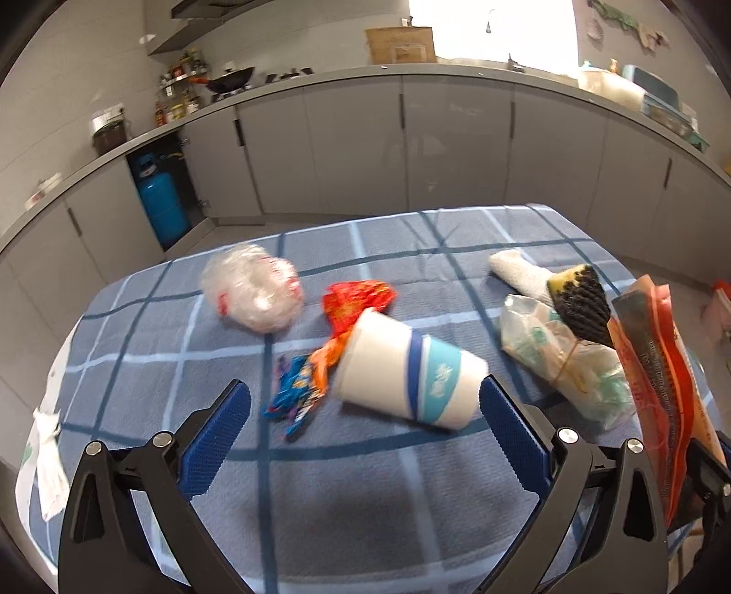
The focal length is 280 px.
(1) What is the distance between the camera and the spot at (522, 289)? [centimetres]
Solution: Its depth is about 26.8cm.
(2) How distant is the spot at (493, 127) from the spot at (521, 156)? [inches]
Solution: ~6.3in
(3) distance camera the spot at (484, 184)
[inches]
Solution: Looks like 40.6in.
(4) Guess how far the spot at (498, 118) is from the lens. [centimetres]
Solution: About 81.8cm from the camera.
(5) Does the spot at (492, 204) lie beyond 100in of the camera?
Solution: No.
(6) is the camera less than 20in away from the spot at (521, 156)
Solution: No.
